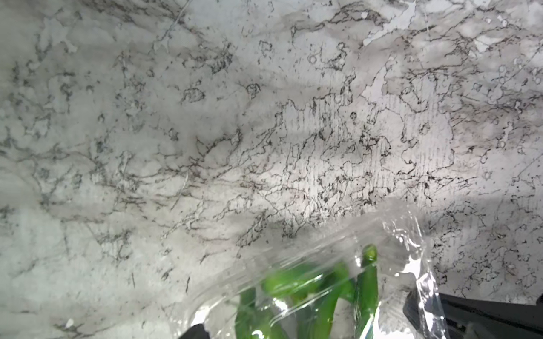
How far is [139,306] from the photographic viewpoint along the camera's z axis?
217mm

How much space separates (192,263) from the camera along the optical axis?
21.3 centimetres

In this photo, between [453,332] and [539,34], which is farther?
[539,34]

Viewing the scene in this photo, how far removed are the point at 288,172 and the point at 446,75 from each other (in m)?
0.14

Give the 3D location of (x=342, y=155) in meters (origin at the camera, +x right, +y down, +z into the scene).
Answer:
(0.053, -0.009, 0.201)

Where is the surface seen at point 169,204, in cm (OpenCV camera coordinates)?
(-6.5, 2.2, 20.9)

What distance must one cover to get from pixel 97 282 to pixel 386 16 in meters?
0.26

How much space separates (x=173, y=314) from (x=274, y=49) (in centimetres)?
18.6

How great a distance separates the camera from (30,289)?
0.22 metres

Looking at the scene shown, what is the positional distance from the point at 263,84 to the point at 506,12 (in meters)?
0.19

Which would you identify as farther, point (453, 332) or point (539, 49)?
point (539, 49)

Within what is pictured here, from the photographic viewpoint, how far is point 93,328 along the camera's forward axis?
8.62 inches

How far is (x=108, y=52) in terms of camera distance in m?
0.20

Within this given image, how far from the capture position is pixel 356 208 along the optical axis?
20.5 cm

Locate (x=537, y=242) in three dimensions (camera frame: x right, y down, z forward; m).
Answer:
(0.225, 0.058, 0.202)

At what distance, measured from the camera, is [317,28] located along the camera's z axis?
193mm

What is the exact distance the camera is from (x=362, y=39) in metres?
0.19

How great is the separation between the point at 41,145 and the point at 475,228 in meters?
0.31

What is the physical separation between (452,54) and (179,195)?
0.22m

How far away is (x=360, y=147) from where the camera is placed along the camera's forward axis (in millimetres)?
200

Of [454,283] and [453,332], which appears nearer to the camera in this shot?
[453,332]
